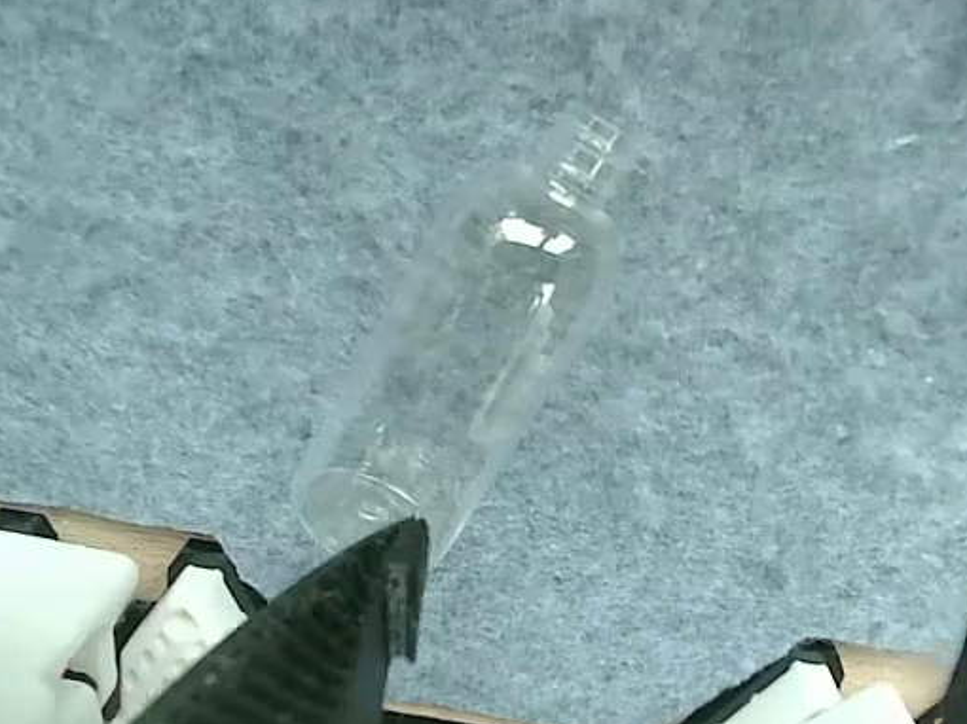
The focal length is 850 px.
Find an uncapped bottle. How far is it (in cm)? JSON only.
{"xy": [476, 353], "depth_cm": 21.7}
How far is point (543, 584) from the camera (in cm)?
24.0
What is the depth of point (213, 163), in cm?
20.4
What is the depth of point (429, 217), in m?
0.205
